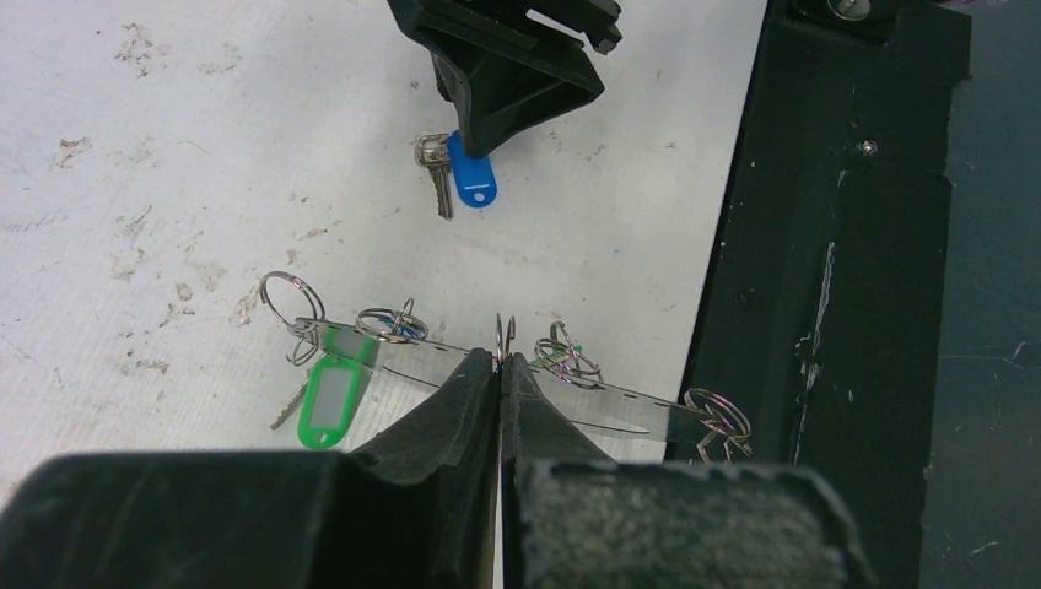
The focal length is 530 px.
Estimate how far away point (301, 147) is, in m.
0.30
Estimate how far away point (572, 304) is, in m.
0.28
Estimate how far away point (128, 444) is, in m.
0.25
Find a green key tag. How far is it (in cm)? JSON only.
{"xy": [330, 399], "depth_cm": 26.1}
